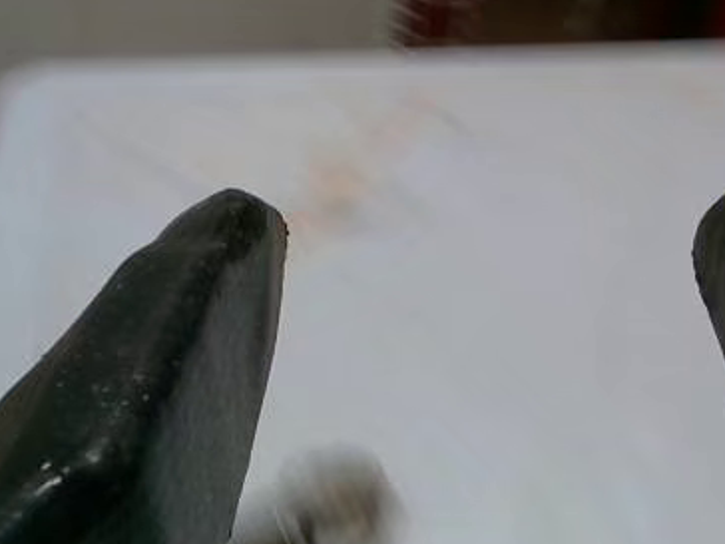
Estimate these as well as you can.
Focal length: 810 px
1. Which sits closer to the camera, point (x=249, y=313) or point (x=337, y=164), in this frame?
Point (x=249, y=313).
2. Depth of point (x=102, y=124) from the viewer?
About 31.5 cm.
3. Who's closer to the camera, point (x=453, y=112) or point (x=168, y=407)?
Point (x=168, y=407).
